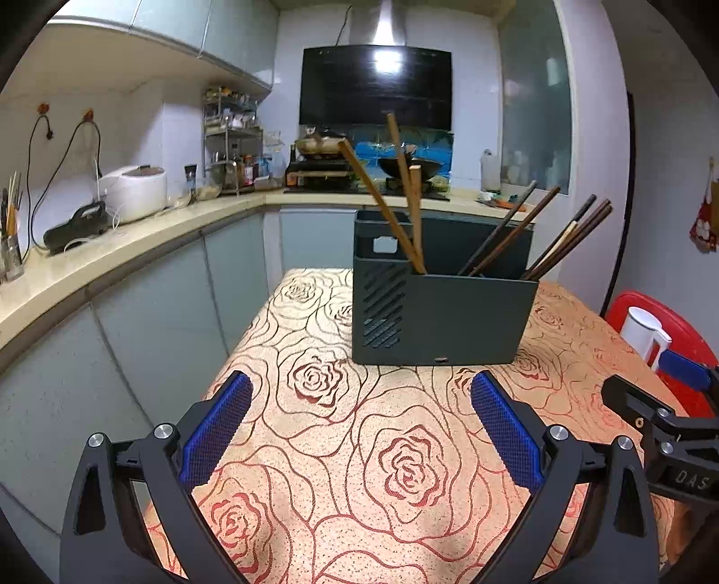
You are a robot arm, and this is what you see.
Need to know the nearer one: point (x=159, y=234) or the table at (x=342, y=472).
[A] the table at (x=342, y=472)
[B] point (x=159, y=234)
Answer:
A
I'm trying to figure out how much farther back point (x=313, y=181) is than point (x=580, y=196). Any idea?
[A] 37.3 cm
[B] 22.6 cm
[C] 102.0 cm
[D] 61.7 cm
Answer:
D
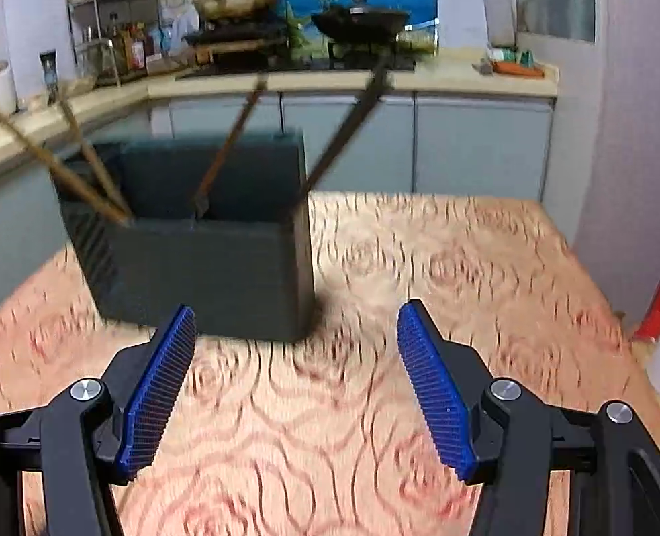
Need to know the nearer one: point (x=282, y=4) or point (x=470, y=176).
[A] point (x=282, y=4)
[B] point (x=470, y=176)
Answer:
B
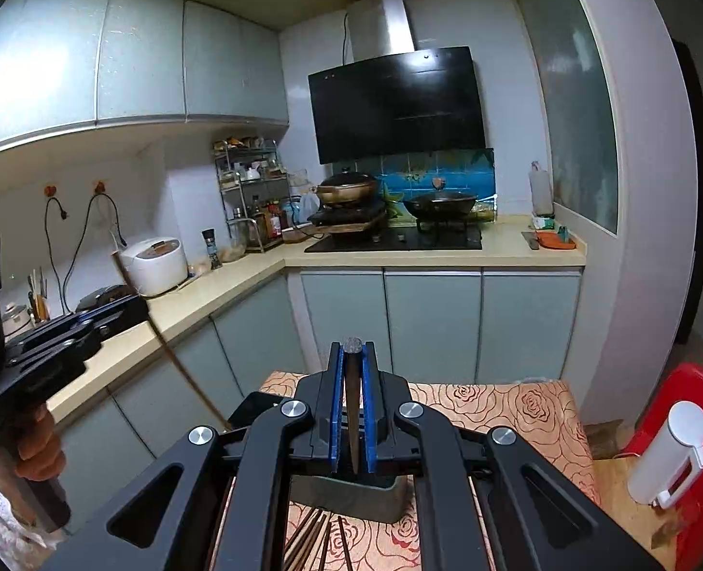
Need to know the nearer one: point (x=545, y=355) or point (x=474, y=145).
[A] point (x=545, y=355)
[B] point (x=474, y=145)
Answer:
A
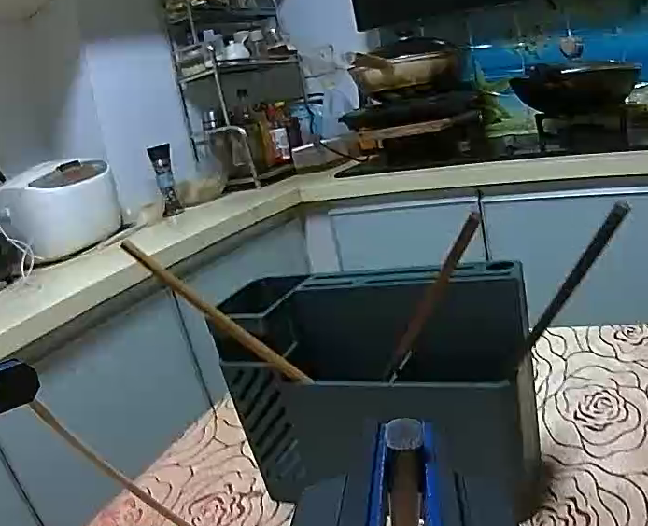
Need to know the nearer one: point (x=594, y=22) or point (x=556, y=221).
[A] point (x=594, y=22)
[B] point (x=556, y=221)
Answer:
B
